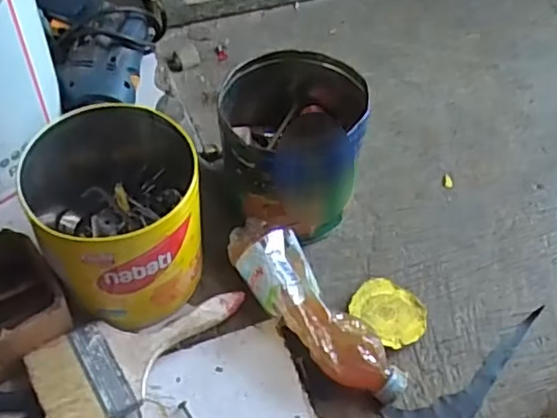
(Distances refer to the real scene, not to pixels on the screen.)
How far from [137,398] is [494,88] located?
610 millimetres

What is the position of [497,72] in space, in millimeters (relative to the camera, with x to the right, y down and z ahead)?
(308, -191, 849)

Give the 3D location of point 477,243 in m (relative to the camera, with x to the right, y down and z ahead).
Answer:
(0.226, 0.039, 0.690)

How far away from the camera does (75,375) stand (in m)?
0.535

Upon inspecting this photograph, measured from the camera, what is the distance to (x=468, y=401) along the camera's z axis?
58.7 cm

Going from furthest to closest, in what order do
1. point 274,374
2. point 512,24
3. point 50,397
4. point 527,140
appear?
point 512,24
point 527,140
point 274,374
point 50,397

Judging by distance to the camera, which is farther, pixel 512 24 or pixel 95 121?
pixel 512 24

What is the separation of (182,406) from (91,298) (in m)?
0.128

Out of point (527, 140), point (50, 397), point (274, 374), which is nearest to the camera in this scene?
point (50, 397)

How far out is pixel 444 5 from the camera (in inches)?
36.35

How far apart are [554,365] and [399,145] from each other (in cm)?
31.6

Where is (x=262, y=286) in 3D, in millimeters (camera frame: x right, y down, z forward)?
(-16, 75, 595)

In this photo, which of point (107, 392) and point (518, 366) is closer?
point (107, 392)

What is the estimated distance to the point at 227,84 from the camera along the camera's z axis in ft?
2.030

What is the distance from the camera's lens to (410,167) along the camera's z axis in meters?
0.755

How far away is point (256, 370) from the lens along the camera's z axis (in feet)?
1.911

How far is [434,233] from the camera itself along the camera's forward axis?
2.294ft

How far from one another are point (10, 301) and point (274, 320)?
0.250 m

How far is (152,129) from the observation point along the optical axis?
0.611 meters

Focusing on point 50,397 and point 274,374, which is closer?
point 50,397

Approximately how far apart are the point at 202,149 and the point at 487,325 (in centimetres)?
38.9

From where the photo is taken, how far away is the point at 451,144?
30.47 inches

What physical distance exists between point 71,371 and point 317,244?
0.947 feet
